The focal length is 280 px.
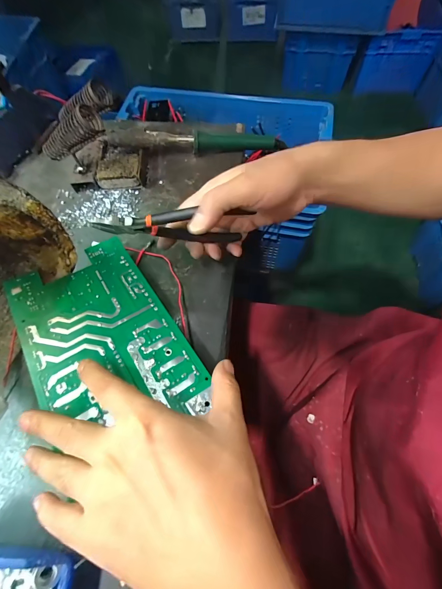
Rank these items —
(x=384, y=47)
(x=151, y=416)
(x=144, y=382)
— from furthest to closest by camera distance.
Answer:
1. (x=384, y=47)
2. (x=144, y=382)
3. (x=151, y=416)

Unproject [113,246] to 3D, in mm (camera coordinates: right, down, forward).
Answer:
(-130, -58, 337)

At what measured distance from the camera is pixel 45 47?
4.026 ft

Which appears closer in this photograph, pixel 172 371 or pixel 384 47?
pixel 172 371

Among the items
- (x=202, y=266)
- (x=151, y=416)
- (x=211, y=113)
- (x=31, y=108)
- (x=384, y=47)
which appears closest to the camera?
(x=151, y=416)

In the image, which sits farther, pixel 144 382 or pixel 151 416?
pixel 144 382

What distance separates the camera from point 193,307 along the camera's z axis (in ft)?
1.073

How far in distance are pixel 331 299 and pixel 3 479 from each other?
1177mm

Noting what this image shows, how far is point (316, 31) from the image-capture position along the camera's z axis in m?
1.515

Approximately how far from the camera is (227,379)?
0.225 meters

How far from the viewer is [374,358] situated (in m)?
0.406

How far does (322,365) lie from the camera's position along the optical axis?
439mm

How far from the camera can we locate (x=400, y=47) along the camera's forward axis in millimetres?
1631

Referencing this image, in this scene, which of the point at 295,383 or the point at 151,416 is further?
the point at 295,383

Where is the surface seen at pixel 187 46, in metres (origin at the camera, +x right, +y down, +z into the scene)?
(-0.258, -1.940, 2.181)

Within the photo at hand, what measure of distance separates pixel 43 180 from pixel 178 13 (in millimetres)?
2307

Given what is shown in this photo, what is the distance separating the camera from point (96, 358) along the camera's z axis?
254mm

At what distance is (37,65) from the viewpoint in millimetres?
1182

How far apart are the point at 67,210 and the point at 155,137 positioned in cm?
16.7

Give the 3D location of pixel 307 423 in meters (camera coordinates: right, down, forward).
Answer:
(0.118, 0.177, 0.383)

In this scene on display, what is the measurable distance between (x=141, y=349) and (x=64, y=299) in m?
0.107

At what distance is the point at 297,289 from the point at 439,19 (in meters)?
1.704

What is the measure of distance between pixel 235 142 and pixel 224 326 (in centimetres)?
29.3
